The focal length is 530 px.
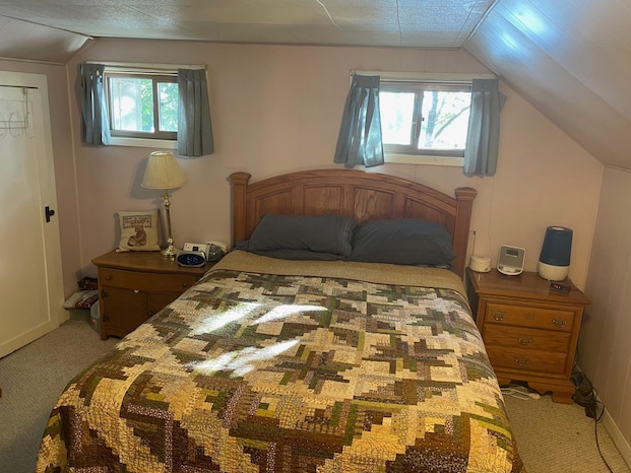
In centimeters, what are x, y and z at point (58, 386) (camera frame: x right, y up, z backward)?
(-152, -89, -314)

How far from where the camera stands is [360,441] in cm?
170

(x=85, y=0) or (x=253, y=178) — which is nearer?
(x=85, y=0)

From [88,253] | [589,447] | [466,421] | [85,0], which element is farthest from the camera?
[88,253]

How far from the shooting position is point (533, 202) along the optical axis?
350 centimetres

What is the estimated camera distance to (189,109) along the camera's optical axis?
12.0 ft

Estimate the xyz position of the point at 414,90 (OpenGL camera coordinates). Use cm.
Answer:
(66, 98, -356)

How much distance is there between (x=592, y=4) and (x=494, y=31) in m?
1.06

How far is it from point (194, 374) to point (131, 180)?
2393 mm

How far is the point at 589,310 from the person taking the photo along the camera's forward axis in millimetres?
3336

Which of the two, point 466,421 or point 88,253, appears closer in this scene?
point 466,421

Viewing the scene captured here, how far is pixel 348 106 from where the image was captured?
3533 millimetres

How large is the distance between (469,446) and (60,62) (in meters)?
3.62

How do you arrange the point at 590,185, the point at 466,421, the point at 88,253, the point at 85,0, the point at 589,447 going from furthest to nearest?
the point at 88,253, the point at 590,185, the point at 589,447, the point at 85,0, the point at 466,421

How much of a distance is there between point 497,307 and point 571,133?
1.17 metres

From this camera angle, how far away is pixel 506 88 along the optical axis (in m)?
3.38

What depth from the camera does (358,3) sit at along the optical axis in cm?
215

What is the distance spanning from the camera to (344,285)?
118 inches

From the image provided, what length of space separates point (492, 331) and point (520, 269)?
20.0 inches

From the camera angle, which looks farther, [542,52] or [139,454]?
[542,52]

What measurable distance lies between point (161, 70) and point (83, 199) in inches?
46.1

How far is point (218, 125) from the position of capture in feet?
12.4

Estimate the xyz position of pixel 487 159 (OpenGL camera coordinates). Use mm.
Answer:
(1098, 491, -3397)
